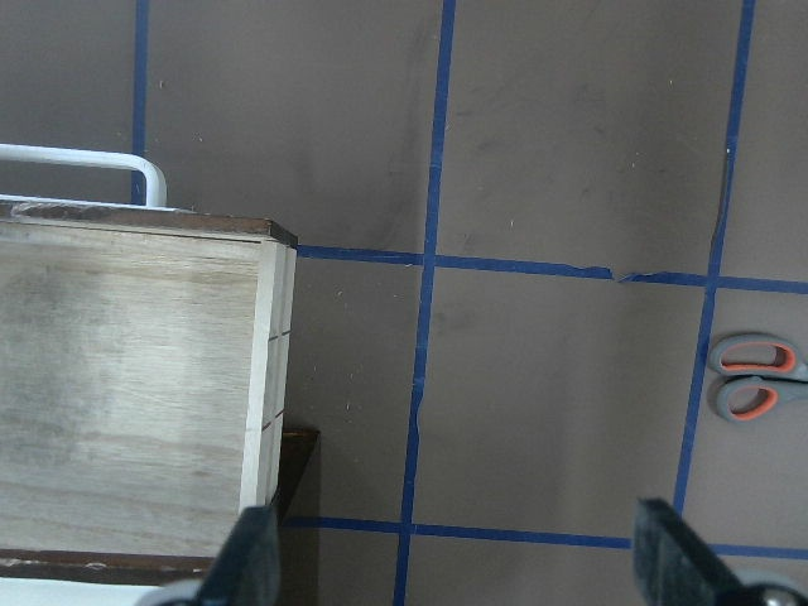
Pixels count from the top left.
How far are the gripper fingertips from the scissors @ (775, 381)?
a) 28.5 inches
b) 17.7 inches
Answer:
b
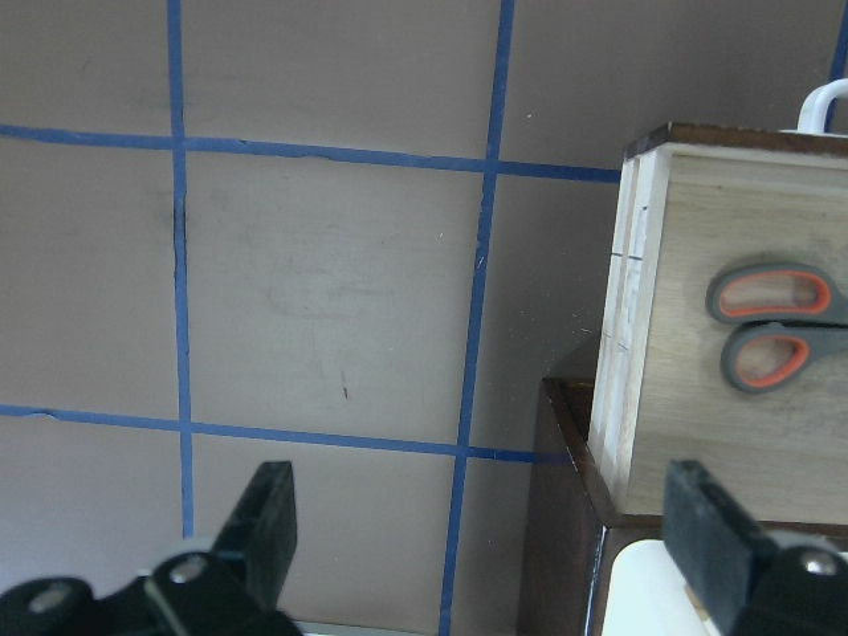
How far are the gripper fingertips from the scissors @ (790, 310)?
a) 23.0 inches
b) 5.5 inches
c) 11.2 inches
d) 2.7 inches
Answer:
c
